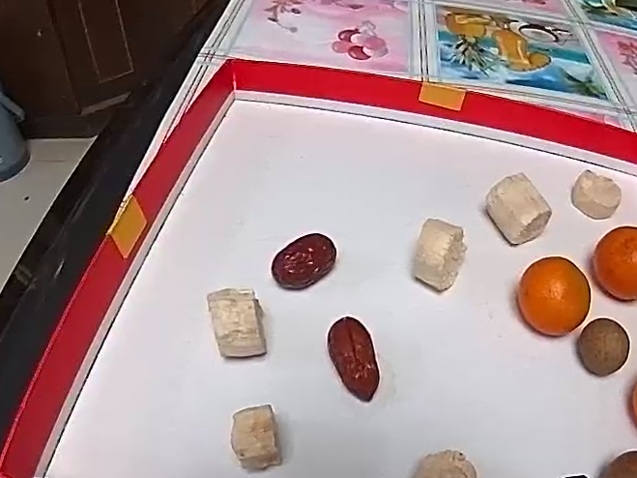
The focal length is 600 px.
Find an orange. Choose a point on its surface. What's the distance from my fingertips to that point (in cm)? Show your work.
Where the fingertips would meet: pixel (305, 468), depth ≈ 13.1 cm
Orange: pixel (552, 287), depth ≈ 22.3 cm
Forward = object depth − fingertip depth = 22.3 − 13.1 = 9.2 cm
Right of the fingertips ≈ 9.8 cm
Down from the fingertips ≈ -4.5 cm
Straight-line distance = √(forward² + right² + down²) = √(9.2² + 9.8² + (-4.5)²) = 14.2 cm
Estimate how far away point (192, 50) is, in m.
0.38
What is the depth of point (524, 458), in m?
0.21
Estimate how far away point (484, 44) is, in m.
0.40
